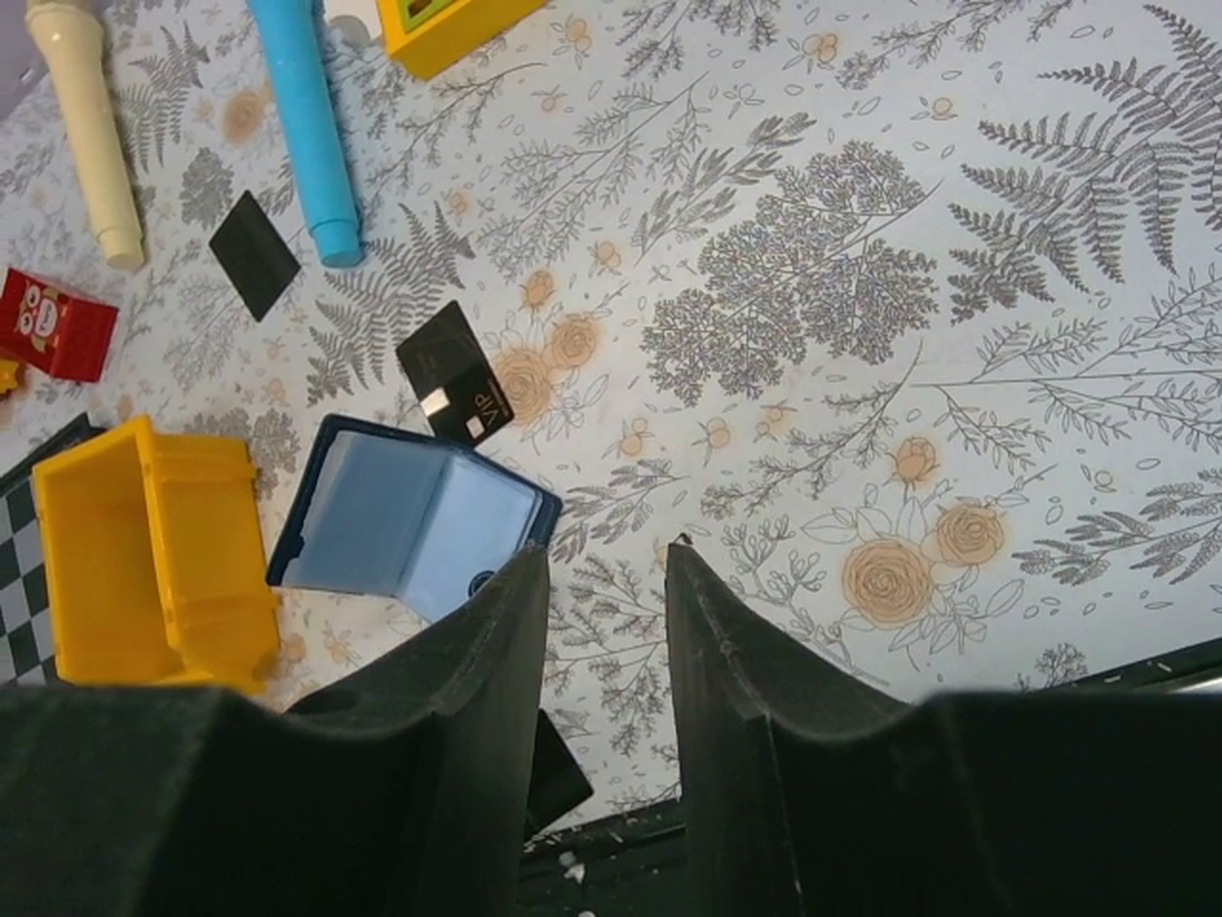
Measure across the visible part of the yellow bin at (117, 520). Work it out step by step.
True span ~ 13.2 cm
Edge pixels: (47, 573), (261, 546)
Span in pixels = sqrt((261 - 47)**2 + (573 - 546)**2) = 216 px
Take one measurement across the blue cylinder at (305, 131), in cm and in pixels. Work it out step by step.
True span ~ 3.1 cm
Edge pixels: (287, 137), (335, 124)
Span in pixels = sqrt((335 - 287)**2 + (137 - 124)**2) = 50 px
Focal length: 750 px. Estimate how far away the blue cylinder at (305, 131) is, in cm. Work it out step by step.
Depth = focal length * true span / span in pixels = 750 * 3.1 / 50 = 46.5 cm
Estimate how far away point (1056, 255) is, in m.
0.32
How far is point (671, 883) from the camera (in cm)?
38.0
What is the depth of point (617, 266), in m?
0.40
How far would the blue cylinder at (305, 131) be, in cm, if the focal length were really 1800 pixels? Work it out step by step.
Depth = focal length * true span / span in pixels = 1800 * 3.1 / 50 = 111.6 cm
